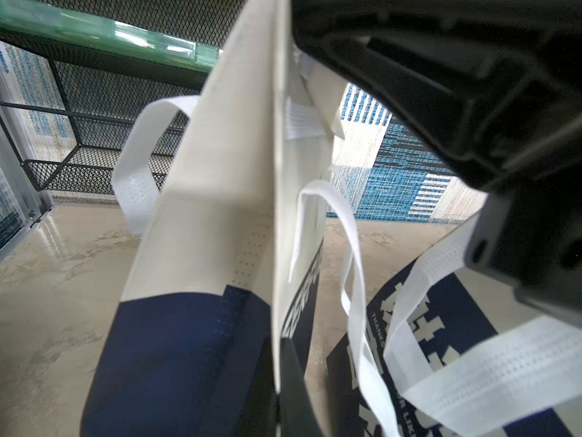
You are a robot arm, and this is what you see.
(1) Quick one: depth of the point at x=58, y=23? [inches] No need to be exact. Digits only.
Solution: 8
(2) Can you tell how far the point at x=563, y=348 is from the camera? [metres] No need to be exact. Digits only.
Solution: 0.10
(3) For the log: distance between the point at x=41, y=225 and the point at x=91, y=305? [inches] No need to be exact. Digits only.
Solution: 8
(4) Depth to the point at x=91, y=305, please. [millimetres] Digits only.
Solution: 296
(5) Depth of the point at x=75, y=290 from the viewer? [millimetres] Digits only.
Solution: 307
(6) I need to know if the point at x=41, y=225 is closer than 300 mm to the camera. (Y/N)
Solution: N.
